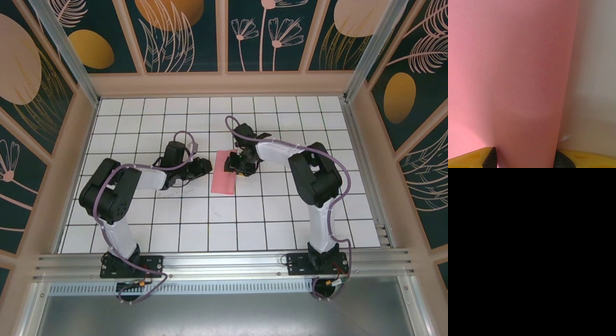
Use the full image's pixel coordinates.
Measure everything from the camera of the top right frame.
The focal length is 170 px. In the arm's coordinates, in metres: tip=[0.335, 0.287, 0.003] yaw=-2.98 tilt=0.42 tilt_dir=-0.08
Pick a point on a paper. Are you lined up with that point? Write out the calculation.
Paper: at (500, 65)
Going straight down, the gripper lands at: (528, 154)
Error right in the picture ~ -0.008 m
Error up in the picture ~ 0.052 m
Picture right, in the arm's axes = (cos(yaw), sin(yaw)) = (cos(-2.98), sin(-2.98)) = (-0.987, -0.161)
Picture up, in the arm's axes = (-sin(yaw), cos(yaw)) = (0.161, -0.987)
Move = error right * picture right + error up * picture up = -0.008 * (-0.987, -0.161) + 0.052 * (0.161, -0.987) = (0.016, -0.050) m
Goal = tip + move = (0.335, 0.287) + (0.016, -0.050) = (0.351, 0.237) m
Distance to move = sqrt(0.016**2 + (-0.050)**2) = 0.052 m
Lined up (within 0.02 m)? 0.052 >= 0.02, so no
